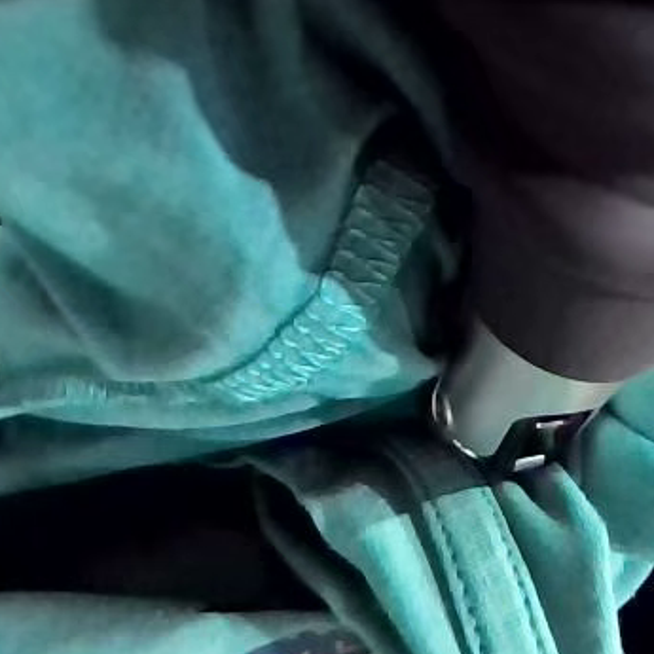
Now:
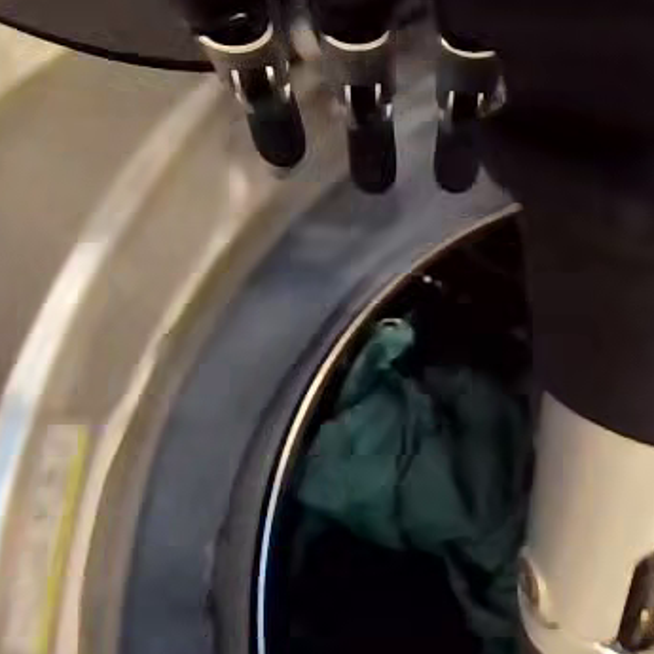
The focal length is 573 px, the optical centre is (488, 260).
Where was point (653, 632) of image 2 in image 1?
moved
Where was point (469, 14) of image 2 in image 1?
on the gripper
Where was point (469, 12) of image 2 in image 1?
on the gripper
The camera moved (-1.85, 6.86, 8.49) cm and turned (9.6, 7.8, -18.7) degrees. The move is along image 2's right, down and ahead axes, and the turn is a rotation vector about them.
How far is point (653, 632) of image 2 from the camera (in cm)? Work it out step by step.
In image 1: it moved, so can't triangulate
Depth by eye: about 8.4 cm
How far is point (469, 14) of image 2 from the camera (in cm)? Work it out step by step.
In image 1: it moves with the camera, so can't triangulate
Depth by eye: about 6.2 cm
